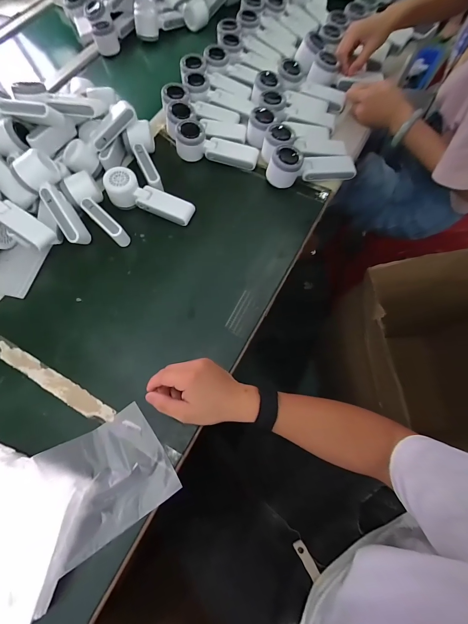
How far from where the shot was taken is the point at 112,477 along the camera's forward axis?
0.357 meters

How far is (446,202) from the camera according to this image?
0.601 m

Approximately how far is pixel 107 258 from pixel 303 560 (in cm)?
57.7

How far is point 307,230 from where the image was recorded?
1.695 feet

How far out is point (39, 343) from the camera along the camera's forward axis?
0.449 meters

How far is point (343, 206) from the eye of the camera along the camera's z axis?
2.593ft

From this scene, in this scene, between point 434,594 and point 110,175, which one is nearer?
point 434,594

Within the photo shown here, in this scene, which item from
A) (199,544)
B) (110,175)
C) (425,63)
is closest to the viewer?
(110,175)

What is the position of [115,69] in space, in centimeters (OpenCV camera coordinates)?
(-33.9, -69.6, 80.7)

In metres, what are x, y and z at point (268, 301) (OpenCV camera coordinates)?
(0.056, -0.017, 0.458)

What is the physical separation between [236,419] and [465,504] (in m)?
0.231

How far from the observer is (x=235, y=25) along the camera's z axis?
2.182ft

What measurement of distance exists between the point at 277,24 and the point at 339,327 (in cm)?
78.9

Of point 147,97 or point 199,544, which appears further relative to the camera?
point 147,97

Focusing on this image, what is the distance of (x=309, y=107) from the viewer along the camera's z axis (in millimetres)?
585

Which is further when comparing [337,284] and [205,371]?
[337,284]

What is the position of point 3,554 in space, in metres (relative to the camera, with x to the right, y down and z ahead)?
(-0.250, 0.263, 0.306)

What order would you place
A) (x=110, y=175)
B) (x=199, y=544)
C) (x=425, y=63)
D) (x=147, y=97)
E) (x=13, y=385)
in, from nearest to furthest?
(x=13, y=385), (x=110, y=175), (x=199, y=544), (x=147, y=97), (x=425, y=63)

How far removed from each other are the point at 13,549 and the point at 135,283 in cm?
36.2

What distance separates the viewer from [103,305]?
467mm

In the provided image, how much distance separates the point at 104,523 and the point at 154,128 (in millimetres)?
723

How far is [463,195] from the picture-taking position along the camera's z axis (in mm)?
576

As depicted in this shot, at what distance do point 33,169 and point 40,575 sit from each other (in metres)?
0.561
